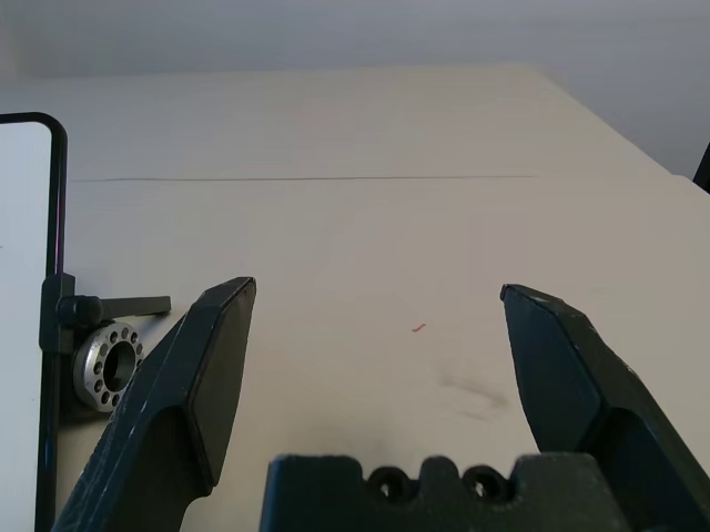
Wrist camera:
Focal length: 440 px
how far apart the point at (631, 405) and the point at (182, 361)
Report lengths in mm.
80
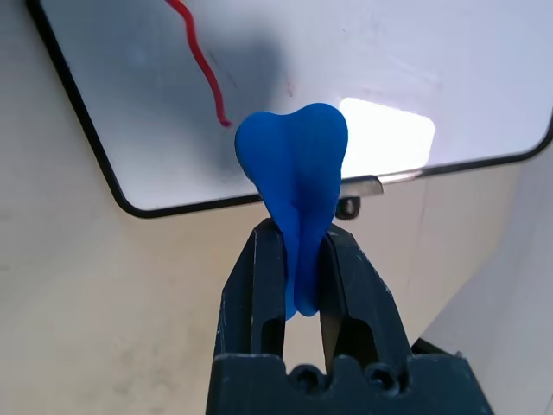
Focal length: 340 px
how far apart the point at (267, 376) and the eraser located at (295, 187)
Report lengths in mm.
57
